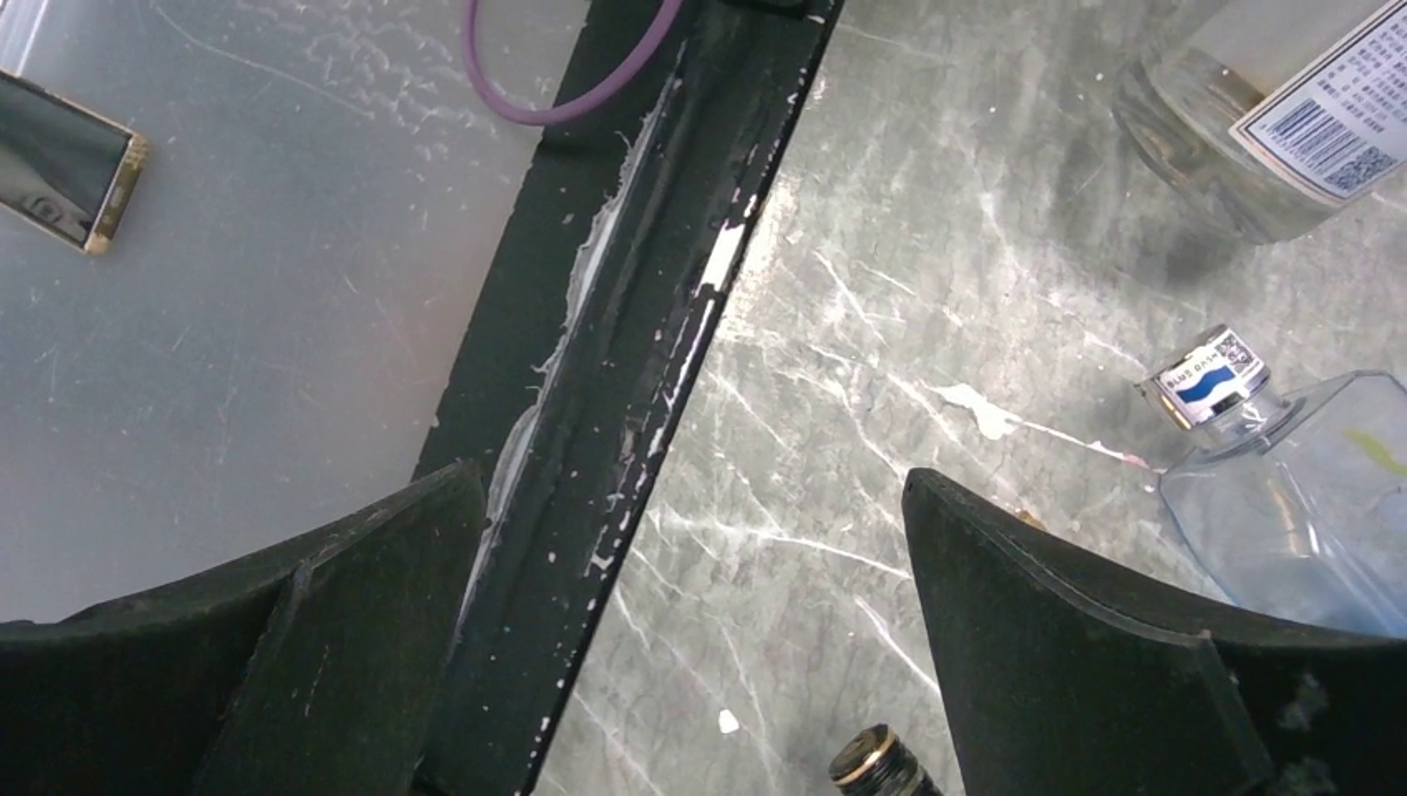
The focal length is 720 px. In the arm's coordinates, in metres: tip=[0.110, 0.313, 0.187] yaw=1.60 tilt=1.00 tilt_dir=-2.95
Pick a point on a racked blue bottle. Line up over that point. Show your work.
Racked blue bottle: pixel (1286, 485)
Where the gripper would land: (803, 477)
Offset right in the picture ≈ 0.154 m
Offset up in the picture ≈ 0.000 m
Picture right, in the arm's axes = (cos(yaw), sin(yaw)) = (cos(1.60), sin(1.60)) = (-0.029, 1.000)
Picture up, in the arm's axes = (-sin(yaw), cos(yaw)) = (-1.000, -0.029)
Move = offset right × picture right + offset up × picture up = 0.154 × (-0.029, 1.000) + 0.000 × (-1.000, -0.029) = (-0.004, 0.154) m
Target = tip + move = (0.110, 0.313) + (-0.004, 0.154) = (0.106, 0.467) m
Length of the move = √((-0.004)² + 0.154²) = 0.154 m
Lined up already (within 0.02 m)? 0.154 ≥ 0.02, so no
